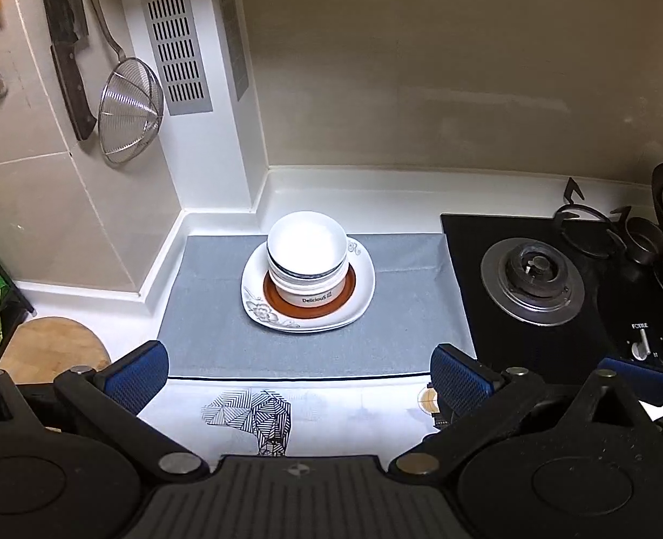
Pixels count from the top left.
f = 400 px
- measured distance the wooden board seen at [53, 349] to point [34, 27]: 52.5cm.
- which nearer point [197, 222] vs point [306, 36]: Point [306, 36].
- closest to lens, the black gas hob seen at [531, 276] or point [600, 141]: The black gas hob seen at [531, 276].
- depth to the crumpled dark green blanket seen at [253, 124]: Not in view.
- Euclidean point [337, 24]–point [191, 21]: 26.3cm.
